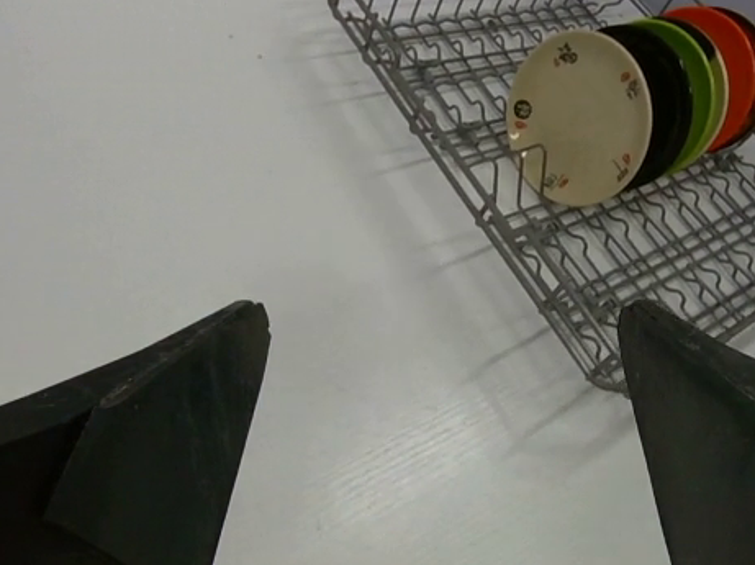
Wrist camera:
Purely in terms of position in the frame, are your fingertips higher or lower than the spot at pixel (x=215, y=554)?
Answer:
The fingertips are higher in the frame.
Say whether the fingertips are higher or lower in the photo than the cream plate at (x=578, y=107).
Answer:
The fingertips are lower in the photo.
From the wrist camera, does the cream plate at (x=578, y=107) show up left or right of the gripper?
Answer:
From what I can see, right.
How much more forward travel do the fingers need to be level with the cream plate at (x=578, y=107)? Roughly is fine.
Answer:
The cream plate at (x=578, y=107): 36 centimetres.
